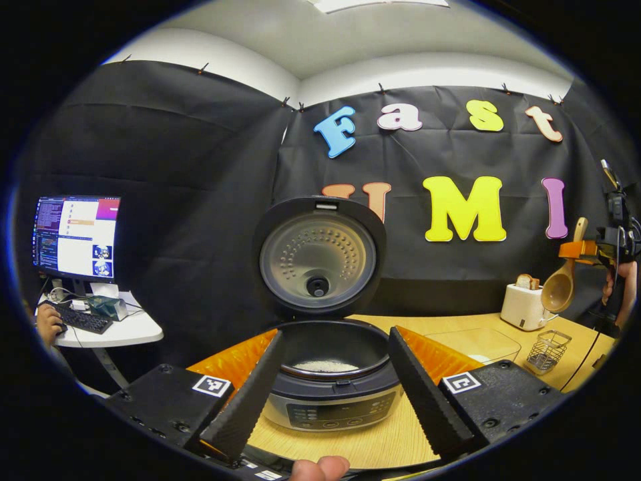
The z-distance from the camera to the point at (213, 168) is 75.8 cm.
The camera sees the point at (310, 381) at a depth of 18.5 cm.
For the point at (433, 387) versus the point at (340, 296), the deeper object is the point at (340, 296).
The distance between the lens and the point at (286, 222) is 28.7 cm.
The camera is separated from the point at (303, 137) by 102.7 cm.
